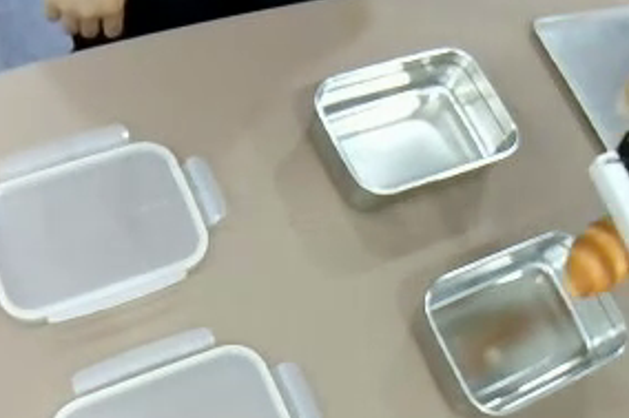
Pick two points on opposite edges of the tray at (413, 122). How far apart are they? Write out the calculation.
Real size: about 12.2 cm
Edges: (389, 63), (433, 181)
Size in pixels = sqrt((433 - 389)^2 + (181 - 63)^2) = 126 px
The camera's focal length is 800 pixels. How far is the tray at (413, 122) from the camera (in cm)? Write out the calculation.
Depth = focal length * real size / size in pixels = 800 * 12.2 / 126 = 77.5 cm
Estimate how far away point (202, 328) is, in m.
0.67
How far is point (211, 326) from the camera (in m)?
0.67
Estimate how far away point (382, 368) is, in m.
0.69
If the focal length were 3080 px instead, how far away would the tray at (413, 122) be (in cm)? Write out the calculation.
Depth = focal length * real size / size in pixels = 3080 * 12.2 / 126 = 298.2 cm
